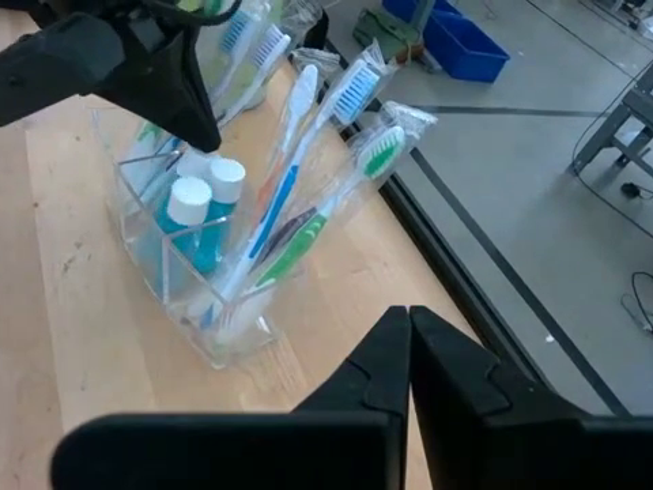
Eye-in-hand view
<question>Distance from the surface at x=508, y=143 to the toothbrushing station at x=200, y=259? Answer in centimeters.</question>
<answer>Estimated: 255.4 cm.</answer>
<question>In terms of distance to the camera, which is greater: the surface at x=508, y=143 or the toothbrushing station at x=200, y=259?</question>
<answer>The surface at x=508, y=143.</answer>
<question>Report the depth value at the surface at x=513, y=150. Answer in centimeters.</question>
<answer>Somewhere near 246.0 cm.</answer>
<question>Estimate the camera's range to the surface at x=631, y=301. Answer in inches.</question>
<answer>Around 72.1 in.</answer>
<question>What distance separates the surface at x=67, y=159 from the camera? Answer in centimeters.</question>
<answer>Around 38.4 cm.</answer>
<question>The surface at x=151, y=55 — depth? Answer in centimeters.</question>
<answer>I'd say 23.4 cm.</answer>
